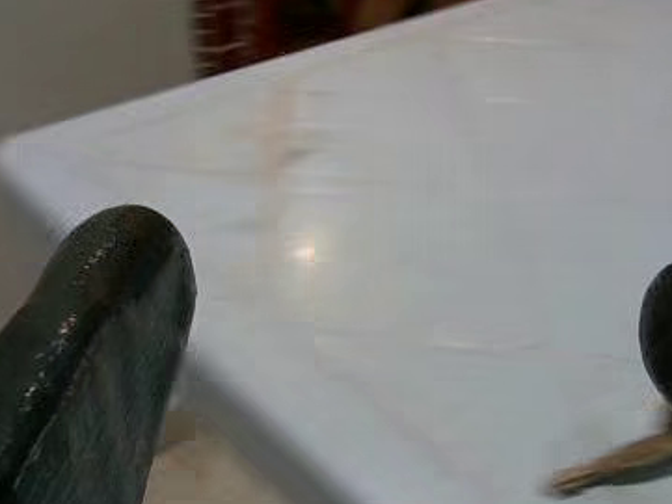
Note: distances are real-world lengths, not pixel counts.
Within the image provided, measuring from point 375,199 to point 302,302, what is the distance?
87 millimetres

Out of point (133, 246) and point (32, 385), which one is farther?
point (133, 246)

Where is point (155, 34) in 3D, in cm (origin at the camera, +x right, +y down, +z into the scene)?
(-20.8, -25.3, 88.0)

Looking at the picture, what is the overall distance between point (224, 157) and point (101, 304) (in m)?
0.34

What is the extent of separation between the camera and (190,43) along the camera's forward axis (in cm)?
89.6

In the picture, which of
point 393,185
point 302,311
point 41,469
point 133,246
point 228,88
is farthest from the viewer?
point 228,88

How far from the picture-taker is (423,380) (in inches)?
10.57

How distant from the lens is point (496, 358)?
0.909ft

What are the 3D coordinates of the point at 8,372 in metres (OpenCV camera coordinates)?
(-0.028, 0.010, 0.067)

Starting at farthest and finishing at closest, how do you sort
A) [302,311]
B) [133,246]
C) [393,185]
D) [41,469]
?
[393,185], [302,311], [133,246], [41,469]

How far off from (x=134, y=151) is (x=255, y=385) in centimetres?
19.2

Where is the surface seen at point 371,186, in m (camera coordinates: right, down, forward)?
(0.018, -0.033, 0.381)

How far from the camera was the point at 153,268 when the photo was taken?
90 millimetres

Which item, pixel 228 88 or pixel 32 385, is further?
pixel 228 88

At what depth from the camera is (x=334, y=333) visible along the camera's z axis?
290 millimetres

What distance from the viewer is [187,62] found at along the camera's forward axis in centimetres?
91.4

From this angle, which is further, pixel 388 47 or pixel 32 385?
pixel 388 47

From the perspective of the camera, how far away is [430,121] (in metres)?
0.44

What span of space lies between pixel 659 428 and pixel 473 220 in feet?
0.46

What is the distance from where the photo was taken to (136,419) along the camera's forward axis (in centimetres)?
8.4

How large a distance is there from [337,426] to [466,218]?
0.14 meters

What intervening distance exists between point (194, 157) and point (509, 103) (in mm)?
199

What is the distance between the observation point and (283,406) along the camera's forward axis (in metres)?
0.26
